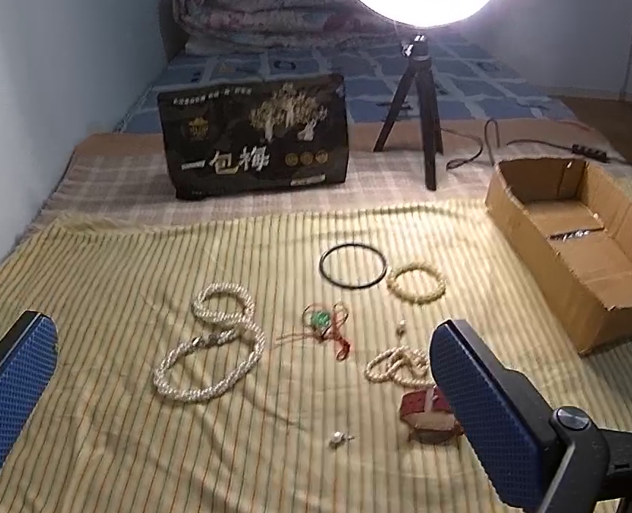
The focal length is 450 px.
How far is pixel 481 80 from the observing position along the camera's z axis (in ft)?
3.419

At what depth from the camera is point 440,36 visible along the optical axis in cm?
143.1

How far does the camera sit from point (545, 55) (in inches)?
70.78

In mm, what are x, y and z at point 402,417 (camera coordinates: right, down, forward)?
(65, 118, 312)

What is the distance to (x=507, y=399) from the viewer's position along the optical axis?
3.22 inches

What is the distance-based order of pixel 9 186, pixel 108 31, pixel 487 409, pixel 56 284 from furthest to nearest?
1. pixel 108 31
2. pixel 9 186
3. pixel 56 284
4. pixel 487 409

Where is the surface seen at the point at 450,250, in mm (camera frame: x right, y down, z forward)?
(153, -3, 497)

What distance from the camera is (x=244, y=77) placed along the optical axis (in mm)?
1043

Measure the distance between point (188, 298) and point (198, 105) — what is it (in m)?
0.242

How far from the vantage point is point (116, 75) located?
0.821 m

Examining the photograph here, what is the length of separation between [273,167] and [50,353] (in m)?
0.499

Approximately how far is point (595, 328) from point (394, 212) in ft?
0.930

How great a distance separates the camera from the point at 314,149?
57.3 cm

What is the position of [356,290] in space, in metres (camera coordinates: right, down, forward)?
(0.041, 0.035, 0.452)

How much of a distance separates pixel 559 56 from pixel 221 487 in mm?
2247

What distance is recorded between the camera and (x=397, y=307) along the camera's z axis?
1.413 ft

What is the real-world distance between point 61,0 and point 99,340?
1.842ft

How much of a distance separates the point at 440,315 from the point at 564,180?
302 millimetres

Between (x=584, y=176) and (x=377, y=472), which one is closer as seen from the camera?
(x=377, y=472)

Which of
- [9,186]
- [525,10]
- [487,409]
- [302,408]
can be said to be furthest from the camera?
[525,10]

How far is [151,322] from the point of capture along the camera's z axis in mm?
405

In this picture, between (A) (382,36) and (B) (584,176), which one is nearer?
(B) (584,176)

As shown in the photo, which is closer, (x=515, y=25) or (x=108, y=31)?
(x=108, y=31)
